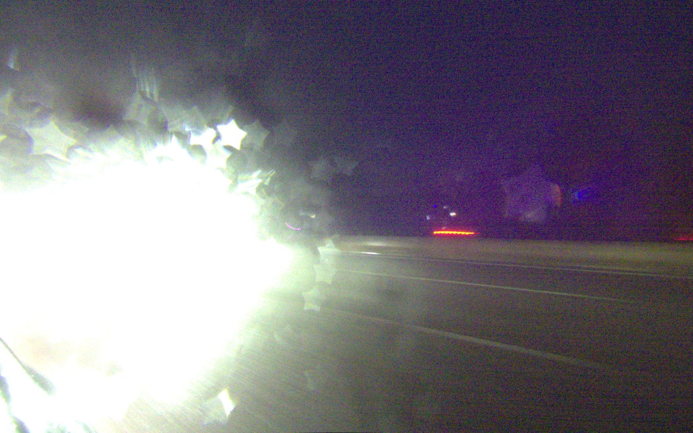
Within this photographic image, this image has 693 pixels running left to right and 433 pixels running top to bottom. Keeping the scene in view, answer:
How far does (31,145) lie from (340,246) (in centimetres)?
2000

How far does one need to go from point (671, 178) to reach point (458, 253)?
2869 centimetres

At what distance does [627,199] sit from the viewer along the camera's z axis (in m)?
30.6

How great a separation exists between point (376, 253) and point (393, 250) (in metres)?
0.75

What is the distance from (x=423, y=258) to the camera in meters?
13.9

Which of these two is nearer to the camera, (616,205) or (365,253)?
(365,253)

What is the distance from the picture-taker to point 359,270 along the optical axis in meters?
10.7

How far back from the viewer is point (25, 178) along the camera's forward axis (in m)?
3.67

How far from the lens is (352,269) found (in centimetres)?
1106

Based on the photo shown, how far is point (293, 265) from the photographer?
40.3 feet

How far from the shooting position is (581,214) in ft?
114

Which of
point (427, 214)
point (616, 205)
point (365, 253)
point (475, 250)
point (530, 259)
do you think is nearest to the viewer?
point (530, 259)

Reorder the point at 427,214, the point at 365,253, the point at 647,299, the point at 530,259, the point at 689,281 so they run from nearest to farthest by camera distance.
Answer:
the point at 647,299 < the point at 689,281 < the point at 530,259 < the point at 365,253 < the point at 427,214

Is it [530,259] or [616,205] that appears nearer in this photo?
[530,259]

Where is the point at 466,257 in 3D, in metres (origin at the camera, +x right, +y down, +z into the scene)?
(4.55, 1.47, 13.05)

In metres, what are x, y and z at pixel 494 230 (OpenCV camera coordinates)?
(5.40, 0.50, 12.67)

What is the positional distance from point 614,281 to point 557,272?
7.14 feet

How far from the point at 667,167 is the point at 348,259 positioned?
32.1m

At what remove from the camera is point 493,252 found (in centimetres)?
1257

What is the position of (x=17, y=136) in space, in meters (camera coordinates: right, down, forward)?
(-19.01, -4.50, 21.14)

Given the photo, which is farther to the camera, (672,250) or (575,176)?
(575,176)

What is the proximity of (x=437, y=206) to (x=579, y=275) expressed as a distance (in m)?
34.8

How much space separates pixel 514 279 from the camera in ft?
28.6
